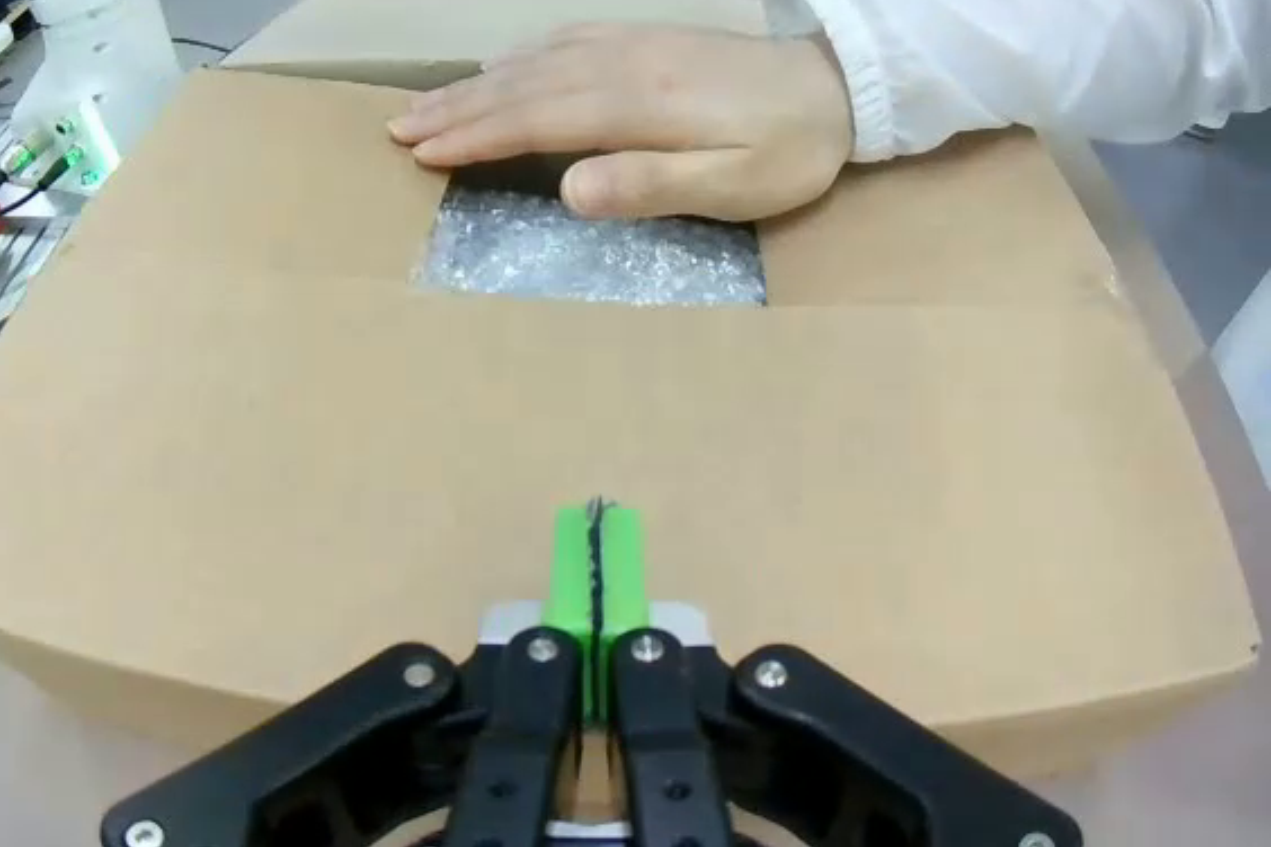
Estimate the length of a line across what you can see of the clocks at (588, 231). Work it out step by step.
Actual span ≈ 10.6 cm
Edge pixels: (435, 221), (758, 244)
Apparent span = √((758 − 435)² + (244 − 221)²) = 324 px
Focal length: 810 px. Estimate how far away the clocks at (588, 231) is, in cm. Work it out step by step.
Depth = focal length × actual span ÷ apparent span = 810 × 10.6 ÷ 324 = 26.5 cm
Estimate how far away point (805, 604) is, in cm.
14.8
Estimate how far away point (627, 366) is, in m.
0.194
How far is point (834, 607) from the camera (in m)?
0.147
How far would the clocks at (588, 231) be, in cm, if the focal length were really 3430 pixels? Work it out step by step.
Depth = focal length × actual span ÷ apparent span = 3430 × 10.6 ÷ 324 = 112.2 cm
